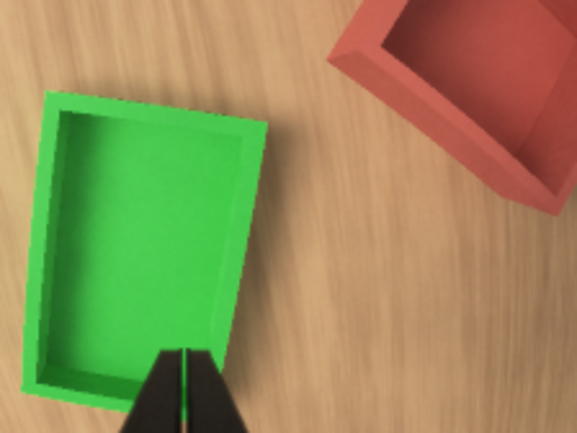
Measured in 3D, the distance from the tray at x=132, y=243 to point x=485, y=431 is 223 millimeters.
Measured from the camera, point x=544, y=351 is 275 millimeters away.
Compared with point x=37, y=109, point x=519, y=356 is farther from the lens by 69 millimeters.
